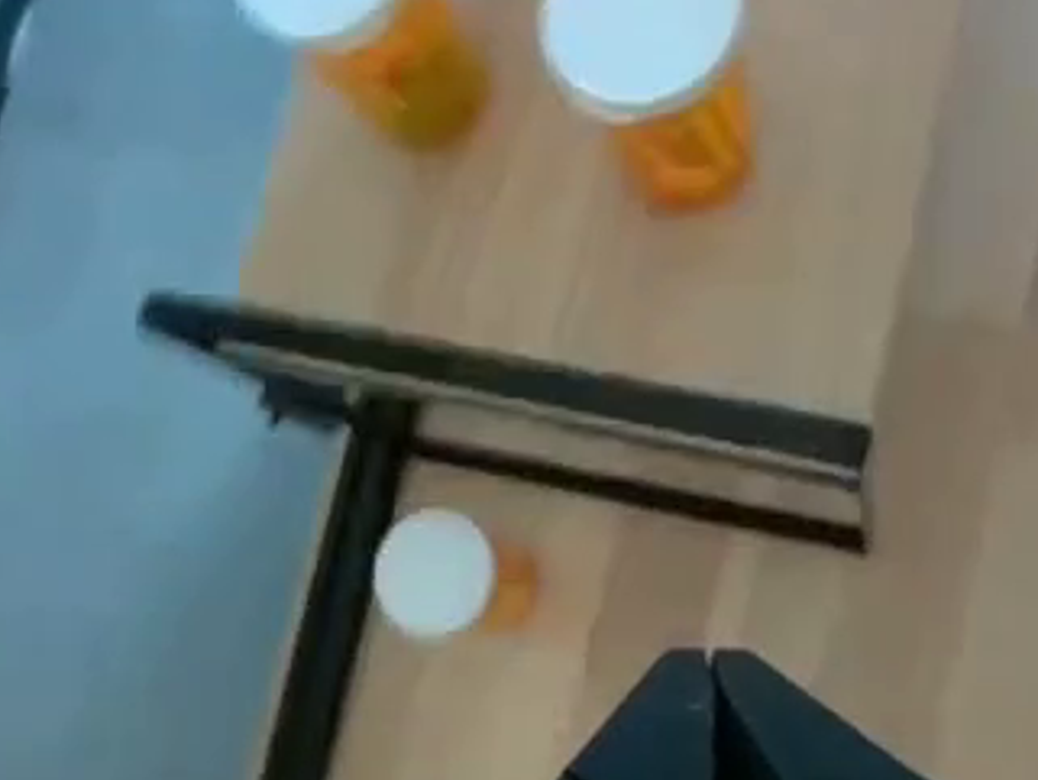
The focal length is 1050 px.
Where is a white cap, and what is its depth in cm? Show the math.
Position in the image: (641, 17)
Opposite edges: (541, 27), (742, 27)
Size in pixels = 742 − 541 = 201 px
Real size ≈ 4.6 cm
Depth = focal length × real size ÷ size in pixels = 1050 × 4.6 ÷ 201 = 24.0 cm
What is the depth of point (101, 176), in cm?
152.6
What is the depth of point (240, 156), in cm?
147.3
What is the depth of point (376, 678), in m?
0.45
